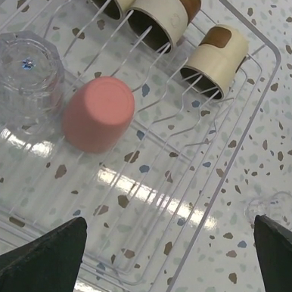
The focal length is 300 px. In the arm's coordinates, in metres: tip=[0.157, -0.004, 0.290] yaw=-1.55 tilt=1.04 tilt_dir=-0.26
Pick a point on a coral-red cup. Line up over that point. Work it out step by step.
Coral-red cup: at (97, 113)
Where the gripper would land: (90, 214)
Error right in the image: about -0.016 m (measured parallel to the ground, though from here the point appears right of the landing spot)
Error up in the image: about 0.100 m
Image right, in the arm's axes = (cos(yaw), sin(yaw)) = (cos(-1.55), sin(-1.55)) = (0.021, -1.000)
Image up, in the arm's axes = (-sin(yaw), cos(yaw)) = (1.000, 0.021)
Move = error right * image right + error up * image up = -0.016 * (0.021, -1.000) + 0.100 * (1.000, 0.021) = (0.100, 0.018) m
New position = tip + move = (0.157, -0.004) + (0.100, 0.018) = (0.257, 0.014) m
Distance to move = sqrt(0.100^2 + 0.018^2) = 0.102 m
Lined up already (within 0.02 m)? 0.102 >= 0.02, so no
